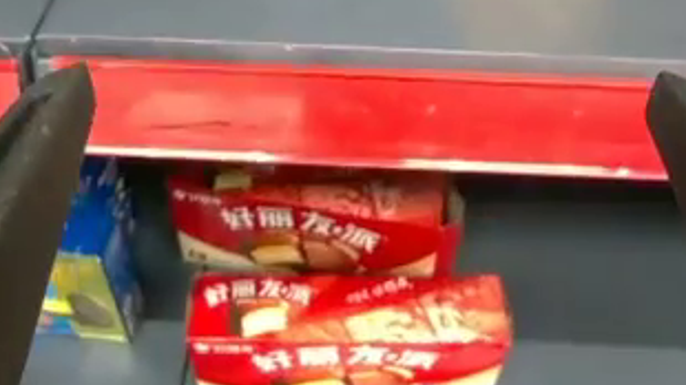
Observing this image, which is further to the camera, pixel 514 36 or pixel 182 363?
pixel 182 363

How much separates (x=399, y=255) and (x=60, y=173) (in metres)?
0.51

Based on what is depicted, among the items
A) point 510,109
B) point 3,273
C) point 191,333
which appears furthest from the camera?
point 191,333

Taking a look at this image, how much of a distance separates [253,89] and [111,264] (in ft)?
1.07

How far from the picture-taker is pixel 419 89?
27.1cm

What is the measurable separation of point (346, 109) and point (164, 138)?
2.84 inches

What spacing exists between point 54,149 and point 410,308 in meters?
0.45

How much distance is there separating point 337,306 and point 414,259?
10.2 cm

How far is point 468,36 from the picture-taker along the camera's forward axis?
0.28 m

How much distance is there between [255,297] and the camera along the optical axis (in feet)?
1.75

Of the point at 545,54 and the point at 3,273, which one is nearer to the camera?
the point at 3,273

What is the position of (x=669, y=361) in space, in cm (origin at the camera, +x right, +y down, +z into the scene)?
(27.3, 14.1, 63.2)

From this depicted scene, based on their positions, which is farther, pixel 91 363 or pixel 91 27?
pixel 91 363

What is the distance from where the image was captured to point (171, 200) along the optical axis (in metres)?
0.61

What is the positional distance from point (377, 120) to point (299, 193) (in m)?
0.32

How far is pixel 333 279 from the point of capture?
1.790ft

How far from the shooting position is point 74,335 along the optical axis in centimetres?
61.8

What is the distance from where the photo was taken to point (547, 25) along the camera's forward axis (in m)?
0.29

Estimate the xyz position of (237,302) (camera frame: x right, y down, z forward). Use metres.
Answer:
(-0.076, 0.078, 0.532)

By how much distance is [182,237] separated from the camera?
645 millimetres

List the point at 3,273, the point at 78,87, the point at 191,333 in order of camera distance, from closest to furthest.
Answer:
the point at 3,273, the point at 78,87, the point at 191,333

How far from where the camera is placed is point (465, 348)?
20.72 inches

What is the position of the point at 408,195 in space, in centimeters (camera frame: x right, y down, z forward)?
(5.1, 0.2, 58.3)
